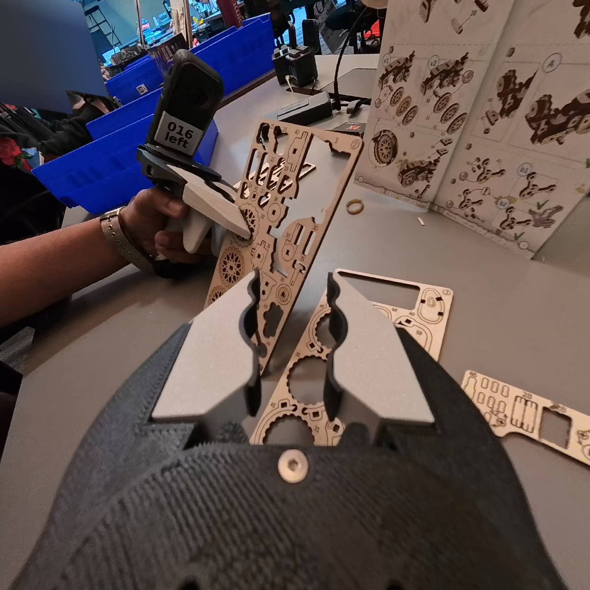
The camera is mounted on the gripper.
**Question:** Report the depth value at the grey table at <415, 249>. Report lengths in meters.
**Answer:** Approximately 0.209 m.

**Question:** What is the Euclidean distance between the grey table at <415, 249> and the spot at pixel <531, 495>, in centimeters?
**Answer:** Looks like 16.2 cm.

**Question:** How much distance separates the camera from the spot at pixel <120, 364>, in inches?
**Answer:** I'd estimate 9.4 in.

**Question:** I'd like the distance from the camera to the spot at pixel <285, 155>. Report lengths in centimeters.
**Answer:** Roughly 16.1 cm from the viewpoint.

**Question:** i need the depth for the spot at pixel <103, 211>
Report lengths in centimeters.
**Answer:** The camera is 49.2 cm from the spot at pixel <103, 211>.

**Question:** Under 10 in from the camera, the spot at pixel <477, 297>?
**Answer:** yep

